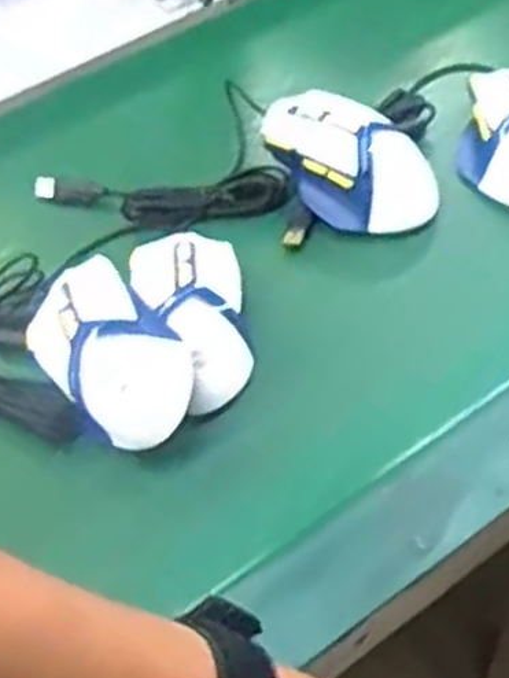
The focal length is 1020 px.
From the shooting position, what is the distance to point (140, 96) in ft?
2.612

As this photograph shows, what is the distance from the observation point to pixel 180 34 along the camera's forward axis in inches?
32.31

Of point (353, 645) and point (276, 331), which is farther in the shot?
point (276, 331)

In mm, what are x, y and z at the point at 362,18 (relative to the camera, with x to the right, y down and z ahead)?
(89, -262, 834)

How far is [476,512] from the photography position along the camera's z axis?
525 mm

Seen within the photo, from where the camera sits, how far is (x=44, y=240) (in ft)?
2.301

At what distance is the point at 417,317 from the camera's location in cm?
62.9

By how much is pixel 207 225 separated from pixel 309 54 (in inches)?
8.87

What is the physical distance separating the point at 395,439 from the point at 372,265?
0.408 feet

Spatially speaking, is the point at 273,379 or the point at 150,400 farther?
the point at 273,379

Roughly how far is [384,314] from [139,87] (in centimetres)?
30.1

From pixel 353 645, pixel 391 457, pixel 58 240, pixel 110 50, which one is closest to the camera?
pixel 353 645

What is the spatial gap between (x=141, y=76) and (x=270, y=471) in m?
0.374

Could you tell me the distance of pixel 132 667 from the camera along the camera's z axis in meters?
0.248

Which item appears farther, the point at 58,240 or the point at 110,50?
the point at 110,50

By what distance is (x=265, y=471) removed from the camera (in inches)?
22.62

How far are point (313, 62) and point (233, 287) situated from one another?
28.9cm

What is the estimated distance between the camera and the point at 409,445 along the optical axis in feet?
1.904

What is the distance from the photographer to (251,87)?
2.643 feet

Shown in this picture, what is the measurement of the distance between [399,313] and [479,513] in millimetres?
152

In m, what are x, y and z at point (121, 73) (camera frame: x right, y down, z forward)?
(-0.103, -0.207, 0.803)

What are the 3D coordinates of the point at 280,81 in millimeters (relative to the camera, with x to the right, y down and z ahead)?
(21, -205, 816)

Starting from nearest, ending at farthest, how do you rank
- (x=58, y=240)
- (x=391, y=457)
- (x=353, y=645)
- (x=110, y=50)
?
(x=353, y=645) < (x=391, y=457) < (x=58, y=240) < (x=110, y=50)
